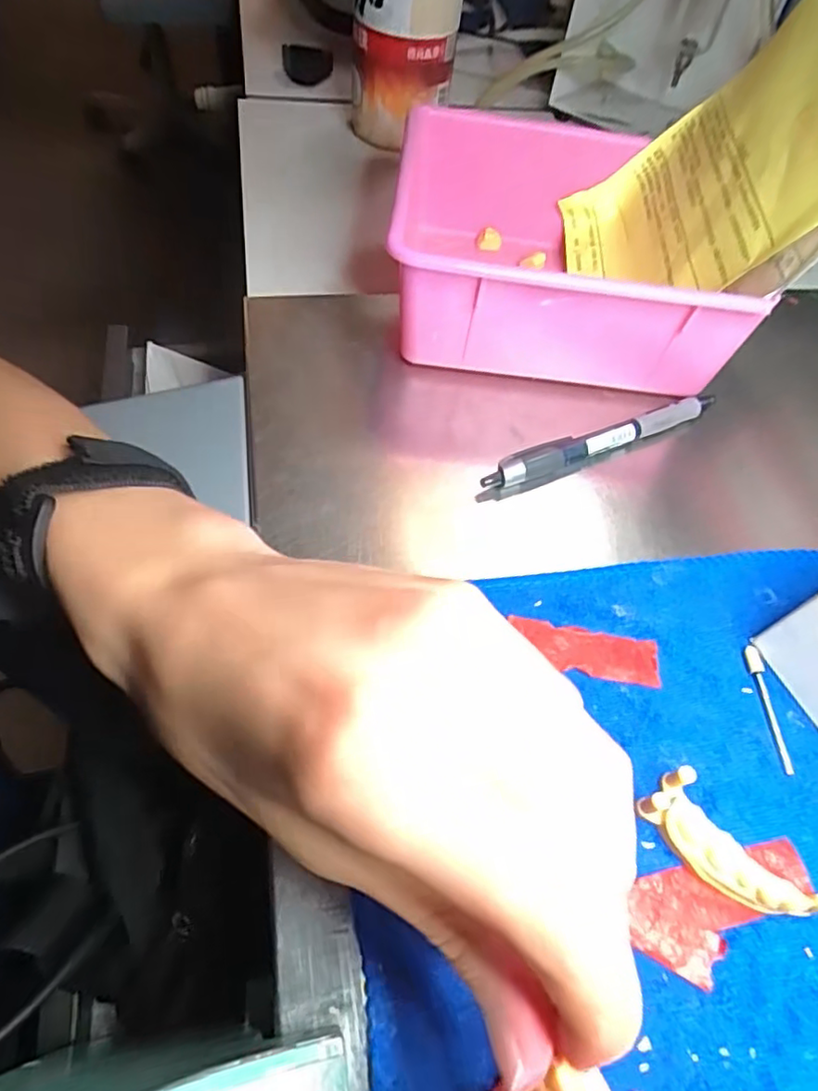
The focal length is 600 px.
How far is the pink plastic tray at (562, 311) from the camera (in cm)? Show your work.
Edges: (387, 245), (779, 294)
Real size across the line of sight ≈ 21.0 cm
Size in the image = sqrt((779 - 387)^2 + (294 - 245)^2) = 395 px
Depth = focal length * real size / size in the image = 600 * 21.0 / 395 = 31.9 cm
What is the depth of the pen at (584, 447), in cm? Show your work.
Edges: (479, 487), (714, 398)
Real size across the line of sight ≈ 12.0 cm
Size in the image = sqrt((714 - 479)^2 + (487 - 398)^2) = 251 px
Depth = focal length * real size / size in the image = 600 * 12.0 / 251 = 28.7 cm
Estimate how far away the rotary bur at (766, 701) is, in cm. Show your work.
Edges: (748, 644), (793, 774)
Real size across the line of sight ≈ 5.2 cm
Size in the image = sqrt((793 - 748)^2 + (774 - 644)^2) = 138 px
Depth = focal length * real size / size in the image = 600 * 5.2 / 138 = 22.6 cm
